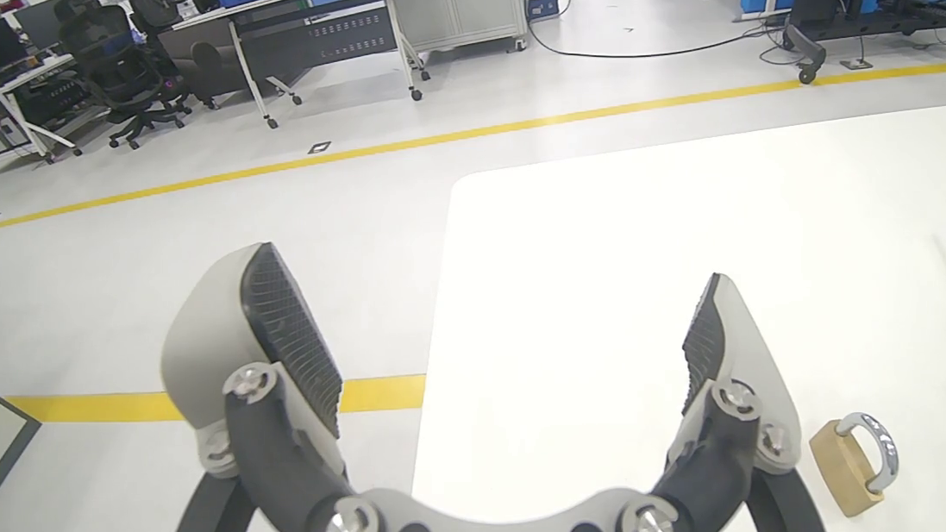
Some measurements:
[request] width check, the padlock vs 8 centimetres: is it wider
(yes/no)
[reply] No
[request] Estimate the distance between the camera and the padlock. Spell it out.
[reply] Twenty-one centimetres
